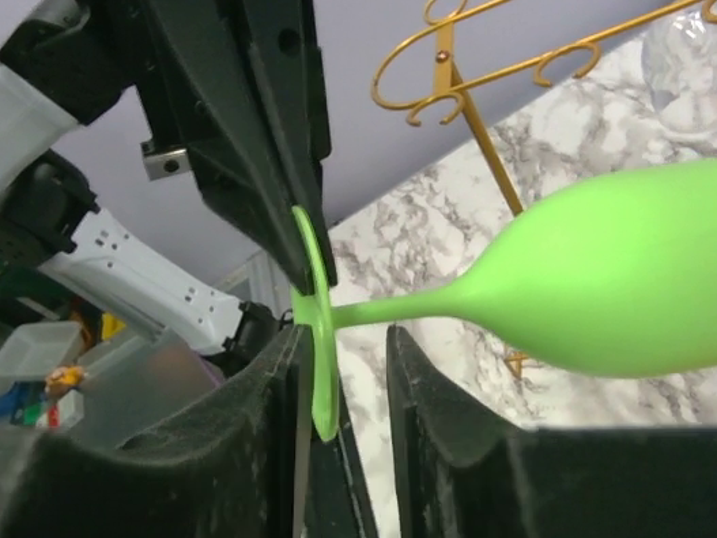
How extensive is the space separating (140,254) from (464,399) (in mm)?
503

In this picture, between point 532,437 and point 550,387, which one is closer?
point 532,437

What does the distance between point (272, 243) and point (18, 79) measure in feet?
0.771

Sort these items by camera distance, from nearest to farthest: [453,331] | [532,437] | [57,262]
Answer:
1. [532,437]
2. [57,262]
3. [453,331]

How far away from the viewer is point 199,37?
6.56 inches

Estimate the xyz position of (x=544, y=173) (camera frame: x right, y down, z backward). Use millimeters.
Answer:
(246, -125, -696)

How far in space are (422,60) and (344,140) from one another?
16.5 cm

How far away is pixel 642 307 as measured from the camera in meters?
0.154

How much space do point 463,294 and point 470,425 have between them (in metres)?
0.103

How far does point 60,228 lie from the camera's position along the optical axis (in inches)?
19.03

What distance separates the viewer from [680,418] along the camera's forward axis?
451 millimetres

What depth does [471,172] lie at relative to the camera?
0.775 metres

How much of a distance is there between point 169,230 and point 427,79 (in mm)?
473

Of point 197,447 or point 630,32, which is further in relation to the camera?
point 630,32

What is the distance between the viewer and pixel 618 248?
0.156 metres

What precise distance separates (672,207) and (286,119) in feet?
0.404

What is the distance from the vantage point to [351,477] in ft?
1.930

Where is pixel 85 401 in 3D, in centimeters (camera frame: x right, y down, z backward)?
(-49.1, 23.7, -96.0)

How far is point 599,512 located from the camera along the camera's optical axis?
0.101 ft

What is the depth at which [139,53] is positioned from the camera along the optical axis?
190 mm

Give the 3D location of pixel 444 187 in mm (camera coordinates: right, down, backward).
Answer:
(127, -120, -786)

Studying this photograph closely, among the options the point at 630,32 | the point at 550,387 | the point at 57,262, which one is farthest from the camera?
the point at 630,32

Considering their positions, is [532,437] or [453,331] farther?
[453,331]
